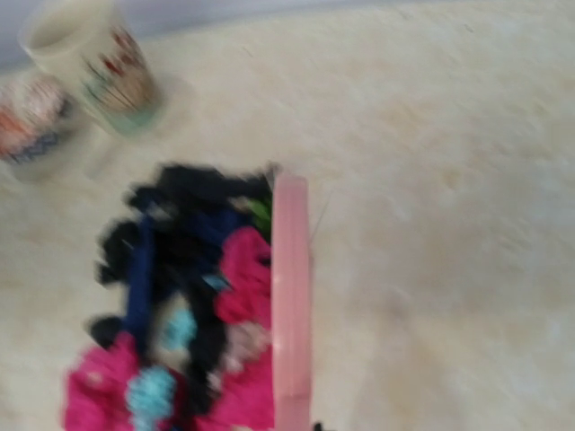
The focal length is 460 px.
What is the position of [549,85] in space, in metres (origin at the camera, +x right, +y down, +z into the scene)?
(0.253, -0.124, 0.391)

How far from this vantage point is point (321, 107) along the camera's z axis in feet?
1.42

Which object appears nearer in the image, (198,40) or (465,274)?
(465,274)

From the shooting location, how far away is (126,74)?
406 mm

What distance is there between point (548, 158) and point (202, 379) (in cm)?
33.0

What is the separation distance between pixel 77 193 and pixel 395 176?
1.032 ft

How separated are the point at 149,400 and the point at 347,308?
158 millimetres

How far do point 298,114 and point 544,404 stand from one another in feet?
1.06

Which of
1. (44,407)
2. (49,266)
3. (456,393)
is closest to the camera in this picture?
(456,393)

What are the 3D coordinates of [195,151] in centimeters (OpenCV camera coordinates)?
(-8.5, -6.3, 44.0)

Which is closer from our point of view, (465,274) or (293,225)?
(293,225)

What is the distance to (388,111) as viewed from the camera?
41.4 cm

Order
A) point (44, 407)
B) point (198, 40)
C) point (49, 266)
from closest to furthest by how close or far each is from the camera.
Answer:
point (44, 407), point (49, 266), point (198, 40)

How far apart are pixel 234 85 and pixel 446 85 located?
0.21 metres

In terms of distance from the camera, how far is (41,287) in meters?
0.40

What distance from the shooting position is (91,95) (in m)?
0.40

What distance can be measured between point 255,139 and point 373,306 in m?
0.19

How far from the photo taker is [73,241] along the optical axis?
421 mm

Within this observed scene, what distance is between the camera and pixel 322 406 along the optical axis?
0.31 m

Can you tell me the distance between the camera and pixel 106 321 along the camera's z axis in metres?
0.35

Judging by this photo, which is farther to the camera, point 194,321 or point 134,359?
point 134,359

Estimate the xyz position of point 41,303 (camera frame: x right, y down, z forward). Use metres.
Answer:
(-0.226, 0.082, 0.396)

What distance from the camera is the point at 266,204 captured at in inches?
14.49
